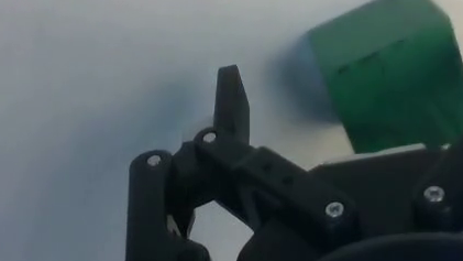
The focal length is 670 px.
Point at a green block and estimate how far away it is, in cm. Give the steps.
Position in the image: (388, 56)
Endpoints: (332, 101), (458, 53)
Span in pixels = sqrt((458 - 332)^2 + (101 - 53)^2) = 135 px
Physical span: about 4.8 cm
Depth = focal length * physical span / span in pixels = 670 * 4.8 / 135 = 23.8 cm
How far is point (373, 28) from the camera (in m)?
0.259
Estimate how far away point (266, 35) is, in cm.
28.6
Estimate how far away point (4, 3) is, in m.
0.273
